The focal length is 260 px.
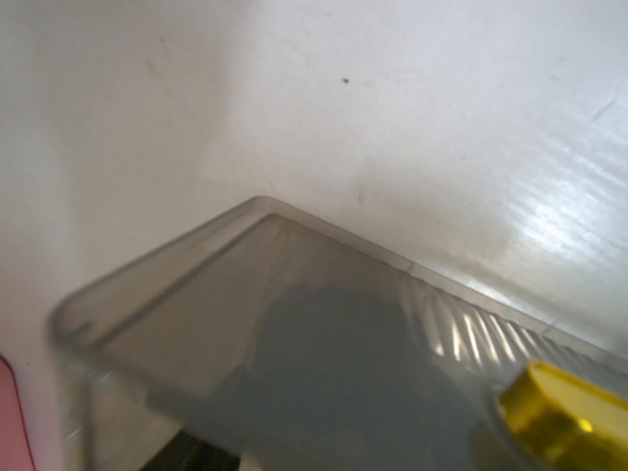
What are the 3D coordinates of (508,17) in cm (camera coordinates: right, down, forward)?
(4.9, -5.1, 6.3)

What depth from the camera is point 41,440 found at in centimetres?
24.3

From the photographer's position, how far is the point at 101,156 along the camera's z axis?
0.375 feet

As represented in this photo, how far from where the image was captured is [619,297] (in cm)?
8.0

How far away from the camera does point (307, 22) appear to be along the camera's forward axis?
7.6 centimetres

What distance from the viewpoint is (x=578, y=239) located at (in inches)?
3.03

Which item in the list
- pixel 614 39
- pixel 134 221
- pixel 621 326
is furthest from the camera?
pixel 134 221

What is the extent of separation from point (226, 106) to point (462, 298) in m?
0.106

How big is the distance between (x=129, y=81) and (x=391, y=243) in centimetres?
10.9

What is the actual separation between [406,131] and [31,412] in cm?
33.4

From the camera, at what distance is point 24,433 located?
24.3cm

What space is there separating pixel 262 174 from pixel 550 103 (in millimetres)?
89

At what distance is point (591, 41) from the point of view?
0.196 ft

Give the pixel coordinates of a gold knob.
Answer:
(562, 412)

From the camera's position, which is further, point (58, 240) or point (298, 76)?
point (58, 240)

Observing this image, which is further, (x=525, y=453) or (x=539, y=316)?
(x=539, y=316)

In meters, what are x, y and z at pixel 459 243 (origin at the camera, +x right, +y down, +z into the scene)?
(0.050, 0.003, 0.088)

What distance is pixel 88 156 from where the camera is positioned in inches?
4.56
